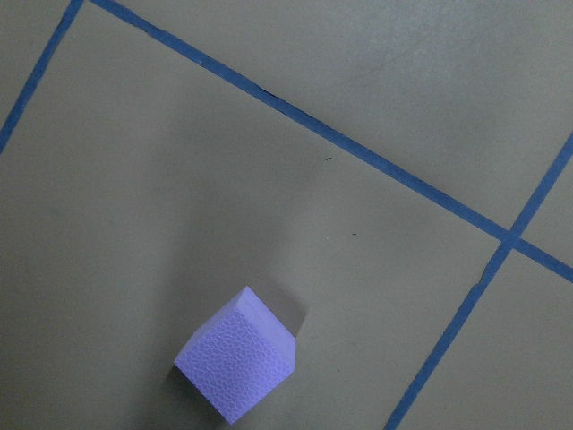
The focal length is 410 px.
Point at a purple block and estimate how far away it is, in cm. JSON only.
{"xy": [237, 357], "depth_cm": 28.3}
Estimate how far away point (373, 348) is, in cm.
33.8
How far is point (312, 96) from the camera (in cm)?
32.8
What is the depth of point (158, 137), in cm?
33.5
